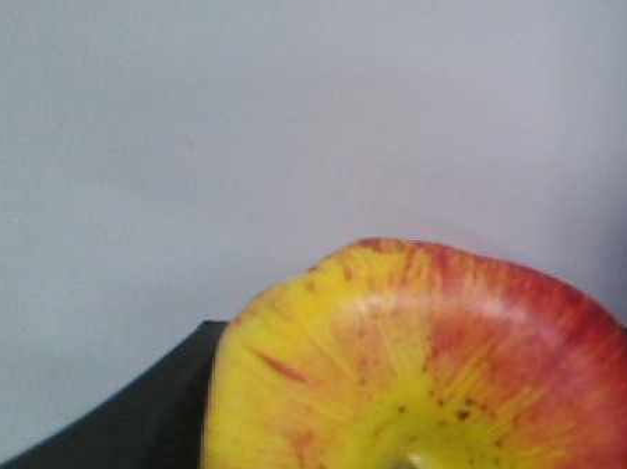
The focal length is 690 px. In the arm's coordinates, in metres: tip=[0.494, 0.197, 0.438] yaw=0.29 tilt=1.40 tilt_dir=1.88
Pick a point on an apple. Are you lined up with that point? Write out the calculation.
Apple: at (434, 411)
Going straight down, the gripper lands at: (418, 369)
Gap right in the picture ~ 0.003 m
Gap up in the picture ~ -0.024 m
Picture right, in the arm's axes = (cos(yaw), sin(yaw)) = (cos(0.29), sin(0.29)) = (0.958, 0.286)
Picture up, in the arm's axes = (-sin(yaw), cos(yaw)) = (-0.286, 0.958)
Move = gap right * picture right + gap up * picture up = 0.003 * (0.958, 0.286) + (-0.024) * (-0.286, 0.958) = (0.010, -0.022) m
New position = tip + move = (0.494, 0.197) + (0.010, -0.022) = (0.504, 0.175) m
Length of the move = sqrt(0.010**2 + (-0.022)**2) = 0.024 m
Lined up (within 0.02 m)? 0.024 >= 0.02, so no
